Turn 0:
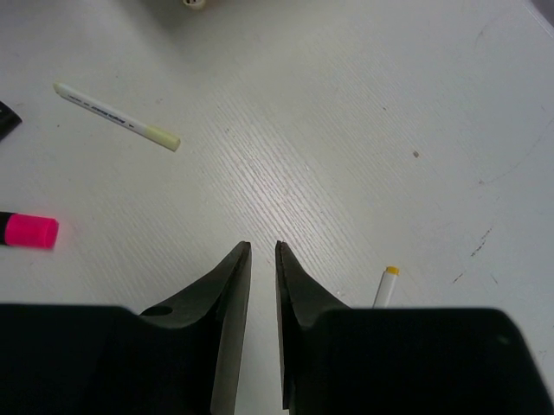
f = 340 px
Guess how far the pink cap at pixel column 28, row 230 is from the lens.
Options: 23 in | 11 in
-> 11 in
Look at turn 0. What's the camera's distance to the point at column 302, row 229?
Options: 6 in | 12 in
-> 12 in
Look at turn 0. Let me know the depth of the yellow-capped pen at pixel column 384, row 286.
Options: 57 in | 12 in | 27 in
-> 12 in
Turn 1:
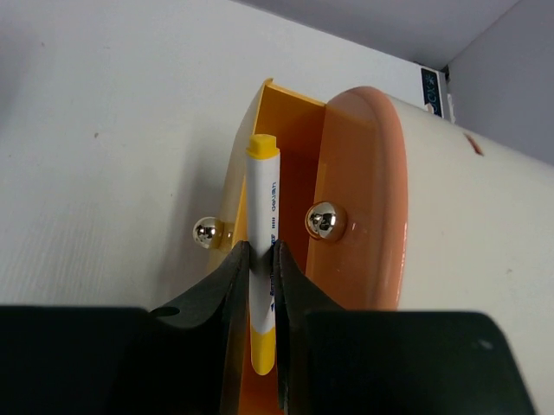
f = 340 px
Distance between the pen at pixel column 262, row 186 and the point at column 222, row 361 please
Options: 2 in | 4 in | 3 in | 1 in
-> 3 in
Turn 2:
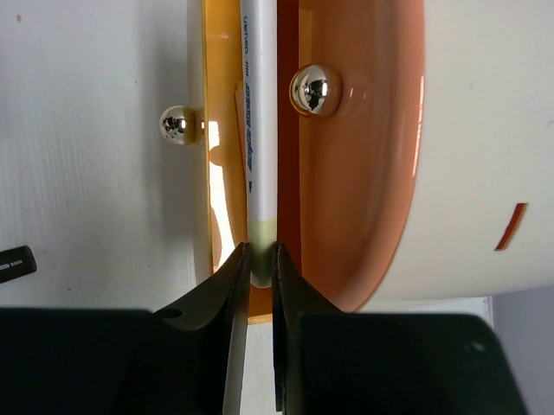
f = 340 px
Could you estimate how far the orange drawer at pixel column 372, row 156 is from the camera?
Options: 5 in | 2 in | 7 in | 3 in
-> 5 in
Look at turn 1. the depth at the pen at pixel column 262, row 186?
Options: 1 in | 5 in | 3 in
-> 5 in
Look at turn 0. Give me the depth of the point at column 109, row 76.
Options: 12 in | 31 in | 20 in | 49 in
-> 12 in
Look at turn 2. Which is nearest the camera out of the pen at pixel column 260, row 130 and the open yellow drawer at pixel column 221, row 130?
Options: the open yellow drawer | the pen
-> the pen
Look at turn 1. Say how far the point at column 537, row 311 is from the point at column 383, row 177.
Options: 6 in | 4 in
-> 4 in
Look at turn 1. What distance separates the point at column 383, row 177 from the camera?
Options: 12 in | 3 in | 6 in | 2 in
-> 6 in
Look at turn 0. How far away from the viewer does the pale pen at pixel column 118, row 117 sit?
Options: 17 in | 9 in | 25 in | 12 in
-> 12 in
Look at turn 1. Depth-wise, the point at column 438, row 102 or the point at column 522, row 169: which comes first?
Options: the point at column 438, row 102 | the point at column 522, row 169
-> the point at column 522, row 169
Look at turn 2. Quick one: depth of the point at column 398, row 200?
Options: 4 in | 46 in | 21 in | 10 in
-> 4 in
